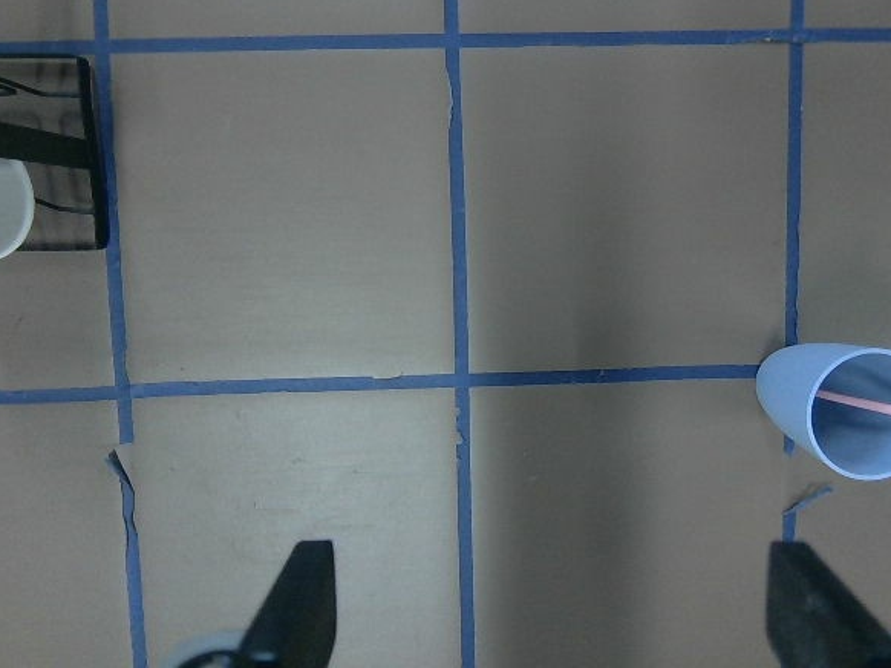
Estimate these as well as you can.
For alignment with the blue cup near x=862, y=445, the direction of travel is right.
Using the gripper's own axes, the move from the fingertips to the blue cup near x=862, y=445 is 22.9 cm right, 6.6 cm down and 29.3 cm forward.
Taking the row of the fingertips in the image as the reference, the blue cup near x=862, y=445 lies above it.
